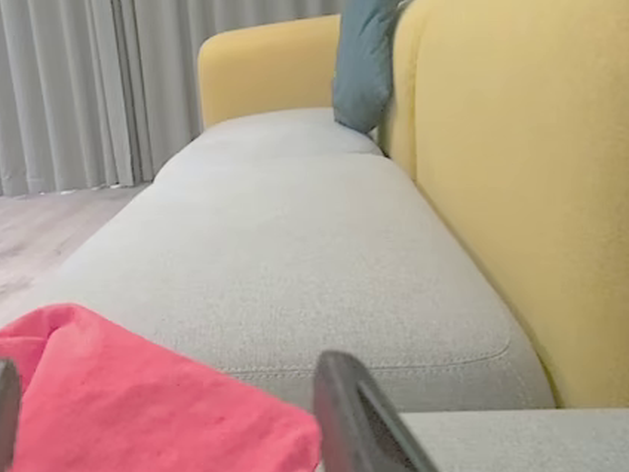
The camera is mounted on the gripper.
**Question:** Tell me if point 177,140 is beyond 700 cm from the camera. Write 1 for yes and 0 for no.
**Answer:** 0

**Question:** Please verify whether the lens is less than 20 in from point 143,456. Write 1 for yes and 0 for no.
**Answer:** 1

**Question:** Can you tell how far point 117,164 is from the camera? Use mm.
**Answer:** 3783

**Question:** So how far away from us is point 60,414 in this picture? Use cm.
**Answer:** 26

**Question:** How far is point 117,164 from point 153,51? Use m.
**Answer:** 0.59

